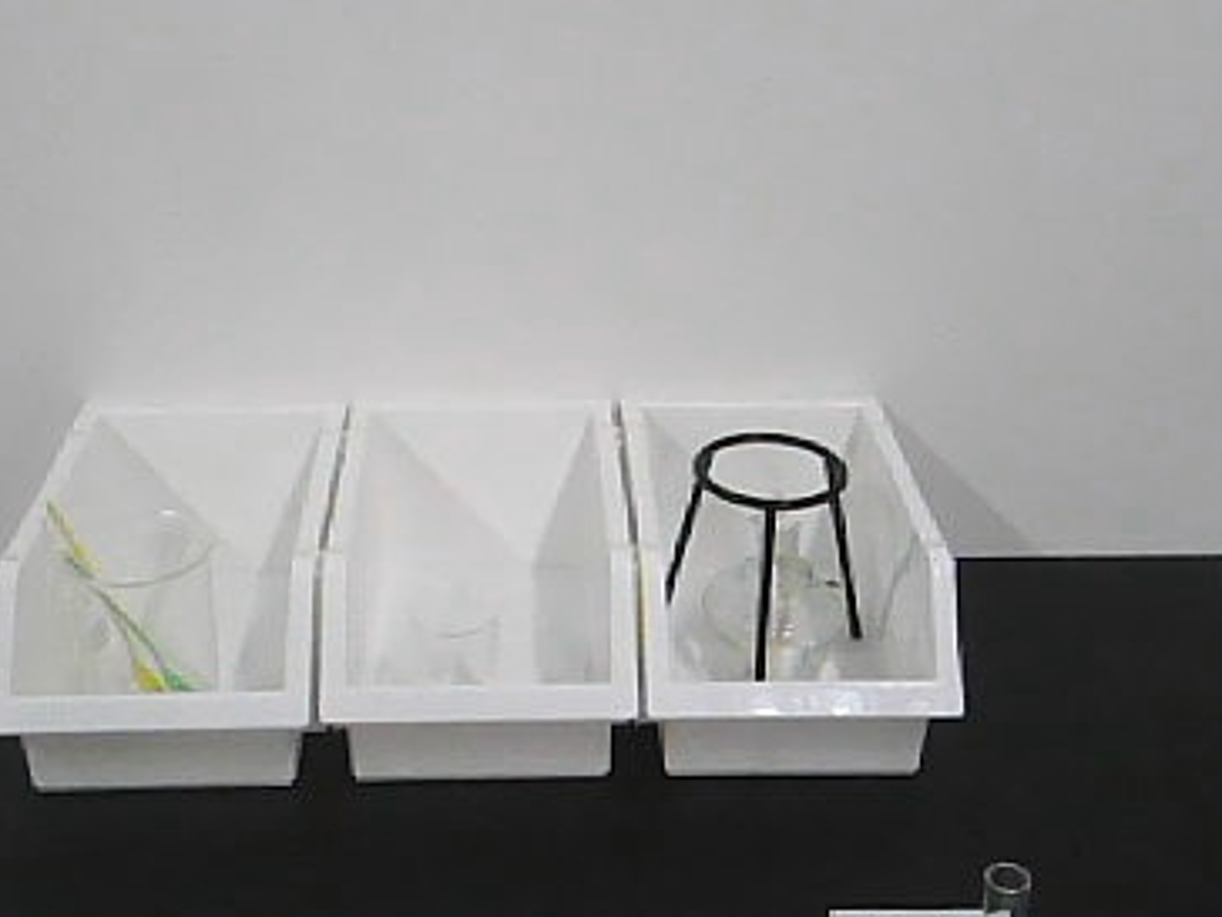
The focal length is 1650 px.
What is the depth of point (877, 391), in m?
0.979
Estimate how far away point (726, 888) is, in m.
0.765
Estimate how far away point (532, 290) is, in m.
0.956
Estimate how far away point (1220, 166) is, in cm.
94.0
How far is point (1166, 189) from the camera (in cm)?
94.8
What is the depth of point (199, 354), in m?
0.961
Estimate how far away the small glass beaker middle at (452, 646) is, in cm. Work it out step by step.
Real span ≈ 5.1 cm
Endpoints: (407, 646), (498, 646)
Span in the image = 498 - 407 = 91 px
Distance = focal length × real span / span in the image = 1650 × 5.1 / 91 = 92.5 cm
